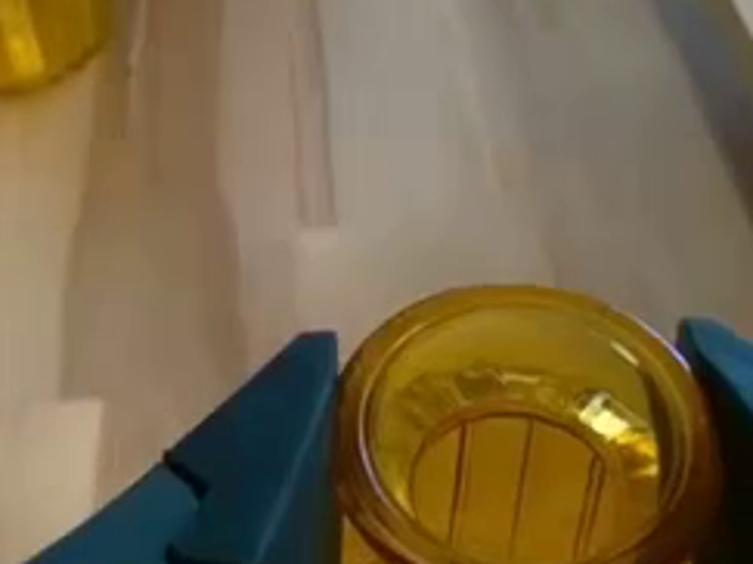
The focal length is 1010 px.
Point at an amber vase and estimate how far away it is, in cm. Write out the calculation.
Pixel: (528, 453)
Endpoints: (348, 523), (704, 523)
Size in pixels = 704 - 348 = 356 px
Actual size ~ 2.9 cm
Distance from the camera = focal length * actual size / size in pixels = 1010 * 2.9 / 356 = 8.2 cm
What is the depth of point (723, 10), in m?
0.27
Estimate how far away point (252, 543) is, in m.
0.06
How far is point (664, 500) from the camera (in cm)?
8.2
